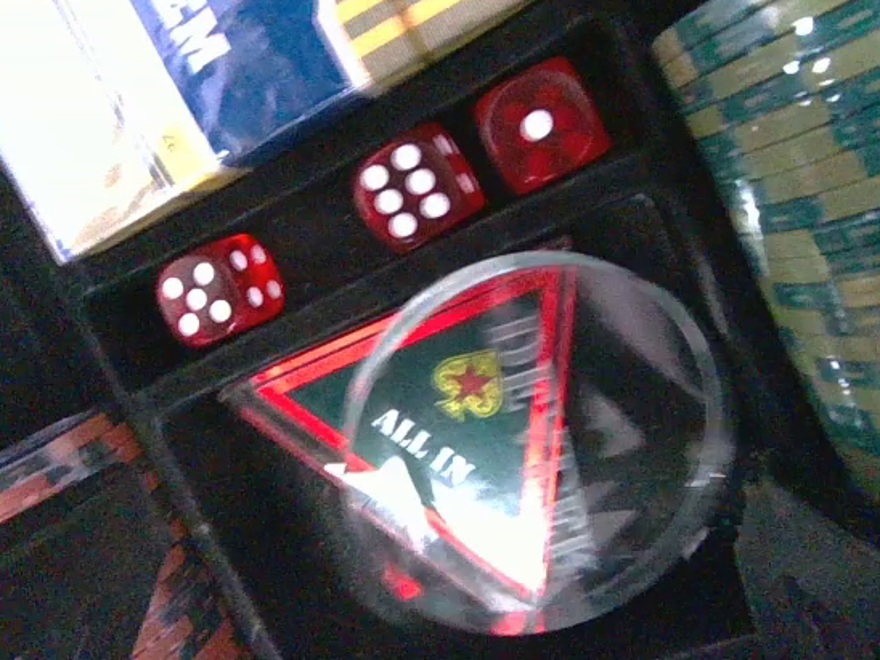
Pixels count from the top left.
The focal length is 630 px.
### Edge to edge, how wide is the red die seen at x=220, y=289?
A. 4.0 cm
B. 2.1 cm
B. 2.1 cm

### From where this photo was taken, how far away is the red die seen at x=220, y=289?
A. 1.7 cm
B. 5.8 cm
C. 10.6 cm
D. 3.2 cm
C. 10.6 cm

